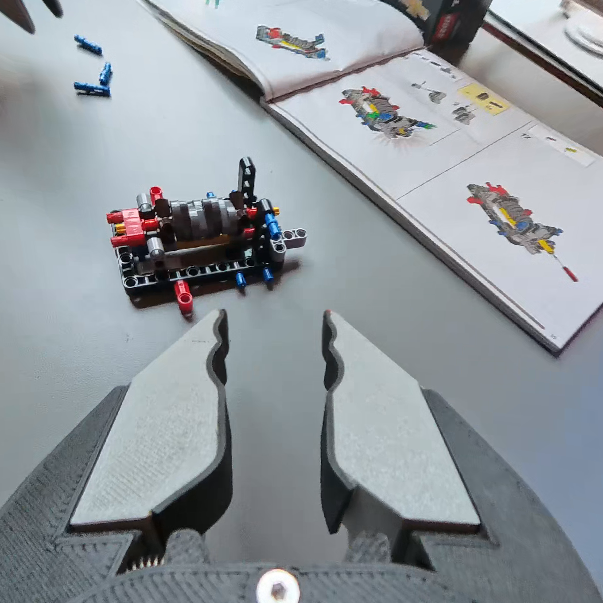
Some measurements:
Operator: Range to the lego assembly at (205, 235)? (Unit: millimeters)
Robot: 195 mm
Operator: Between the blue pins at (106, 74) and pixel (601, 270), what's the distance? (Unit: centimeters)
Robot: 37.5 cm
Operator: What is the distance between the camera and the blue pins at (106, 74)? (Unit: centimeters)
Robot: 28.4 cm
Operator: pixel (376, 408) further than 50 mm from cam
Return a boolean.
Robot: True
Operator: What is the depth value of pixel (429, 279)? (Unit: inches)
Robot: 9.1 in
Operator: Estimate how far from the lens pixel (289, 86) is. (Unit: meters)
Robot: 0.305 m
